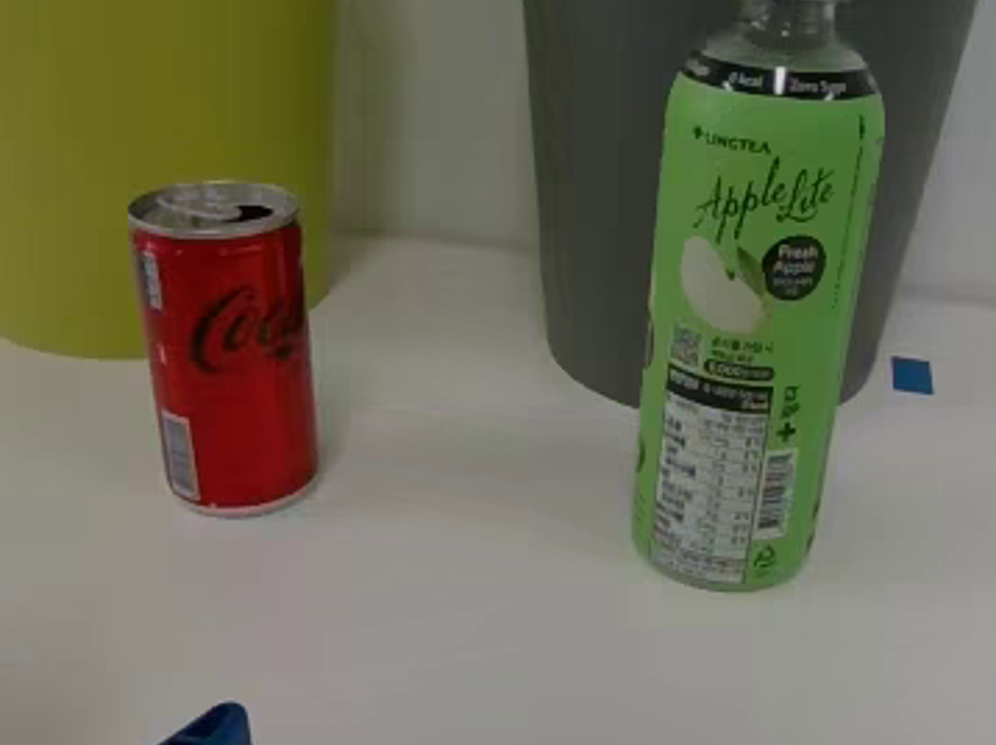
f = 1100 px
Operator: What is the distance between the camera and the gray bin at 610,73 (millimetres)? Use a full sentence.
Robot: The range from the camera to the gray bin at 610,73 is 402 millimetres.
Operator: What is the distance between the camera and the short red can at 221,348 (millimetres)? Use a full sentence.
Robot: The range from the camera to the short red can at 221,348 is 345 millimetres.
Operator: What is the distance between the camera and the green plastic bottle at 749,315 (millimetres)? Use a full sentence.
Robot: The range from the camera to the green plastic bottle at 749,315 is 314 millimetres.
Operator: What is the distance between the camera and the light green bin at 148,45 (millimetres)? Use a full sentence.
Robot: The range from the camera to the light green bin at 148,45 is 416 millimetres.
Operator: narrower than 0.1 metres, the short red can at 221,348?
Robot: Yes.
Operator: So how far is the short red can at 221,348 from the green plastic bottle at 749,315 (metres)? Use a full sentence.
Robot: A straight line from the short red can at 221,348 to the green plastic bottle at 749,315 would be 0.168 metres long.
